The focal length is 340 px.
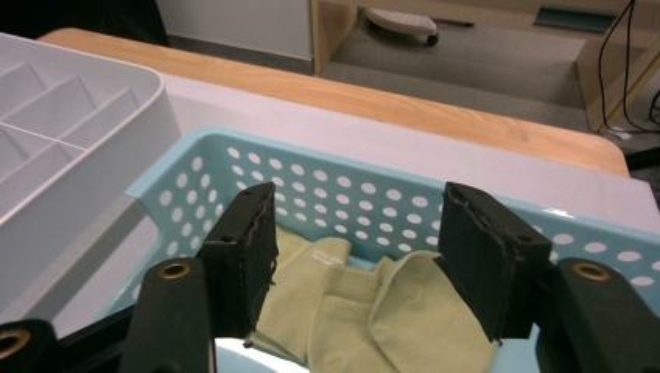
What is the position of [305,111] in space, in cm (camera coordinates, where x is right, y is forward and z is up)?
(-2.5, 36.6, 8.1)

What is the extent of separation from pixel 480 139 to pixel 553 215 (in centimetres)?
21.1

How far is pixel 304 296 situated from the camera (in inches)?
8.09

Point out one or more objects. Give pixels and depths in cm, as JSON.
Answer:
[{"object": "yellow-green socks", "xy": [374, 310], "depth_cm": 19.3}]

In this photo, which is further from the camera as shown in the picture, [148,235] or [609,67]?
[609,67]

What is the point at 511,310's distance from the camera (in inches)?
2.78

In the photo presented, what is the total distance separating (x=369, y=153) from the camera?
322 mm

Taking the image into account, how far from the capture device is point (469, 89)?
1.45 meters

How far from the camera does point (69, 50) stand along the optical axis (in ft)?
0.96

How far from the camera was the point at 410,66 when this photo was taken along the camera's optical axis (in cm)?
156.6

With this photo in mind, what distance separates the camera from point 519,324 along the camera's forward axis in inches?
2.82

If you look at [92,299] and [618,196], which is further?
[618,196]

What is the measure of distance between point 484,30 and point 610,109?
2.710ft

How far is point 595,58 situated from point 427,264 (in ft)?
5.59

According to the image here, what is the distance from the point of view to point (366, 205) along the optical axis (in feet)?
0.69

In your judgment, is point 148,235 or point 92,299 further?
point 148,235

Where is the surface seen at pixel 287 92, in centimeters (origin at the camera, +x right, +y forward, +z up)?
(-5.2, 41.9, 11.6)

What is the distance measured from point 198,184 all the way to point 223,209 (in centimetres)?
3.9
